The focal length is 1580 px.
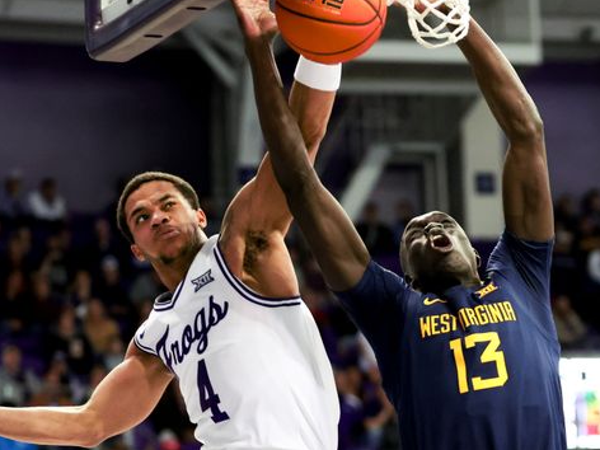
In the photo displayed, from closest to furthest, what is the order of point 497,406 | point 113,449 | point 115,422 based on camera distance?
point 497,406 < point 115,422 < point 113,449

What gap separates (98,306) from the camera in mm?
18127

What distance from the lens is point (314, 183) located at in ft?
17.8

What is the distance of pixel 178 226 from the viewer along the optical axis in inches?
234

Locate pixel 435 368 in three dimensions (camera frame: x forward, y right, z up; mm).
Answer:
(5253, 449, -474)

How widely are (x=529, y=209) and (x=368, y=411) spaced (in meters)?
12.4

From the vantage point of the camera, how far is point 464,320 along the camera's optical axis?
209 inches

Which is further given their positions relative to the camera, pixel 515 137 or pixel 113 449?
pixel 113 449

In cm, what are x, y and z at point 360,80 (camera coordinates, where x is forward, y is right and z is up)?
(2105, 80, 192)

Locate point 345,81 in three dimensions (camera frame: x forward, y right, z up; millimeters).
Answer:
(21314, 607, 1924)

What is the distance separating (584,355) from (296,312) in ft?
46.7

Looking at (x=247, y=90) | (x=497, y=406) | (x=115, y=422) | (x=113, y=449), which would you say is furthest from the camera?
(x=247, y=90)

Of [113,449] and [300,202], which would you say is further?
[113,449]

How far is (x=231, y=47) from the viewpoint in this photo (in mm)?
22580

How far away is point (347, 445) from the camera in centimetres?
1715

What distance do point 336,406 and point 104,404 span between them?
3.58ft

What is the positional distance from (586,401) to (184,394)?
13907 millimetres

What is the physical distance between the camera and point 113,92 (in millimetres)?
24572

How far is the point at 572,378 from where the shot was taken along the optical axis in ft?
63.4

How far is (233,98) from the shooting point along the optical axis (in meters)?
23.5

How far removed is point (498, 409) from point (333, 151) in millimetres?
19374

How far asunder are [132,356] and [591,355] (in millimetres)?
13730

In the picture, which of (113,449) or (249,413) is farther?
(113,449)
